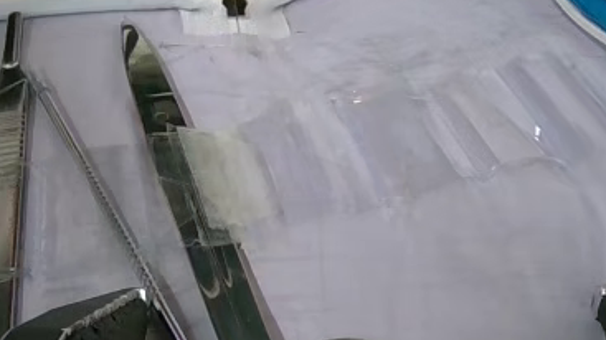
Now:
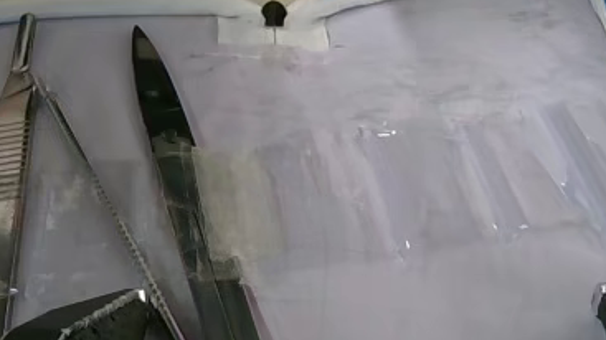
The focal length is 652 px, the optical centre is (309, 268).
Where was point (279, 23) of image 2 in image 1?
[241, 13]
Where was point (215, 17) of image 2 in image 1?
[177, 10]
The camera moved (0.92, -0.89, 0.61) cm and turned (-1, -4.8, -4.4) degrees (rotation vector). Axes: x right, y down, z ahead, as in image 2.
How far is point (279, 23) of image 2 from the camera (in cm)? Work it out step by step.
In image 1: (241, 13)
Lens distortion: small
Without the rotation = (241, 13) rotated by (1, 4.8, 4.4) degrees = (316, -2)
Shift in x = 316 - 279 = 37 px
Pixels from centre = 316 - 309 = 7 px
Depth = (focal length × move right - pixels from centre × move ahead) / shift = (652 × 0.92 - 7 × 0.61) / 37 = (599.84 - 4.27) / 37 = 595.57 / 37 = 16.1 cm
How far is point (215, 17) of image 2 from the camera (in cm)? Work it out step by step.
In image 1: (177, 10)
Lens distortion: small
Without the rotation = (177, 10) rotated by (1, 4.8, 4.4) degrees = (253, -7)
Shift in x = 253 - 215 = 38 px
Pixels from centre = 253 - 309 = -56 px
Depth = (focal length × move right - pixels from centre × move ahead) / shift = (652 × 0.92 - (-56) × 0.61) / 38 = (599.84 - (-34.16)) / 38 = 634 / 38 = 16.7 cm
